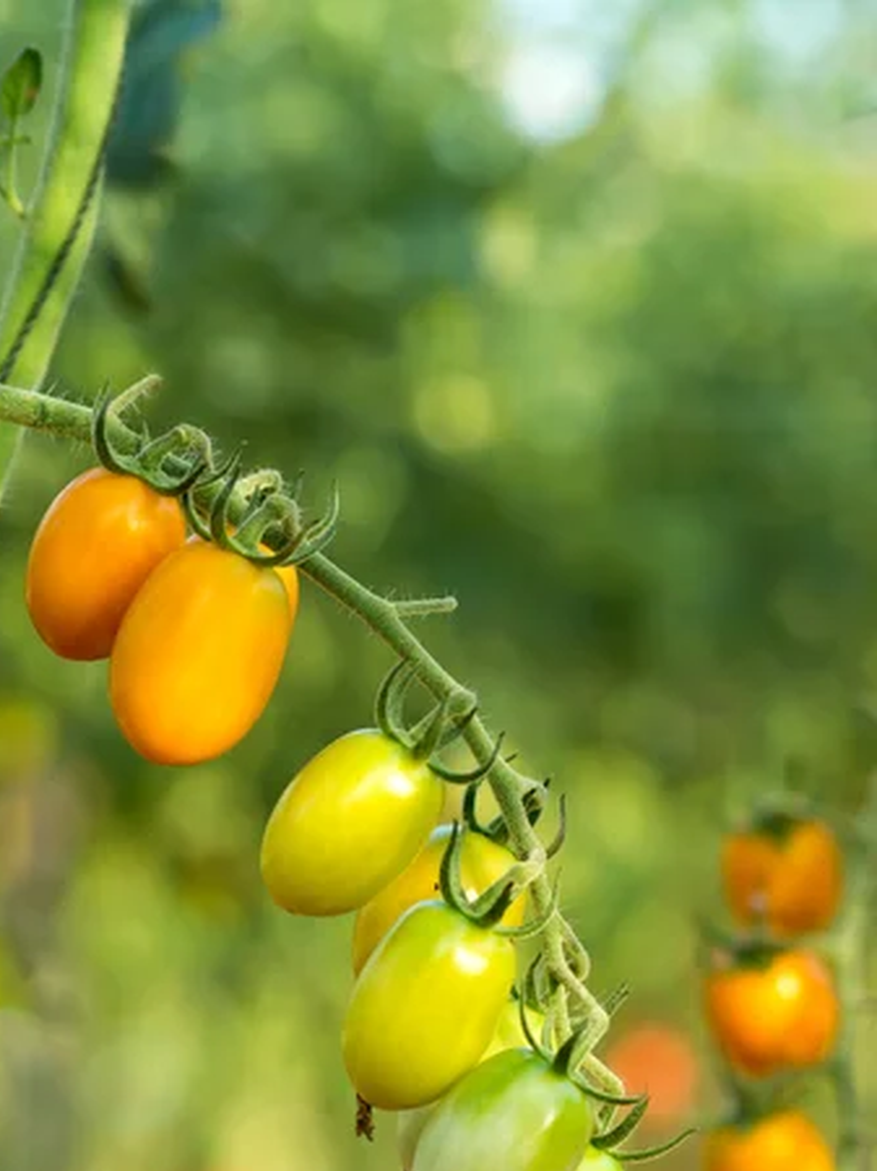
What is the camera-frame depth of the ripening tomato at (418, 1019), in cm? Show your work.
Opposite edges: (469, 919), (372, 1108)
True size across the view ≈ 3.4 cm
Size in pixels = √((469 − 372)² + (1108 − 919)²) = 212 px
Focal length ≈ 3850 px
Depth = focal length × true size / size in pixels = 3850 × 3.4 / 212 = 61.7 cm
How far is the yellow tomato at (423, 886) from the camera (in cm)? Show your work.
Opposite edges: (351, 949), (525, 898)
True size across the view ≈ 3.0 cm
Size in pixels = √((525 − 351)² + (949 − 898)²) = 181 px
Depth = focal length × true size / size in pixels = 3850 × 3.0 / 181 = 63.8 cm
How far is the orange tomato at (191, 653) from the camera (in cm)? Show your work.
Opposite edges: (237, 554), (153, 763)
True size across the view ≈ 3.6 cm
Size in pixels = √((237 − 153)² + (763 − 554)²) = 225 px
Depth = focal length × true size / size in pixels = 3850 × 3.6 / 225 = 61.6 cm
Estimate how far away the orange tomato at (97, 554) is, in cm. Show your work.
Opposite edges: (147, 485), (42, 642)
True size across the view ≈ 3.1 cm
Size in pixels = √((147 − 42)² + (642 − 485)²) = 189 px
Depth = focal length × true size / size in pixels = 3850 × 3.1 / 189 = 63.1 cm
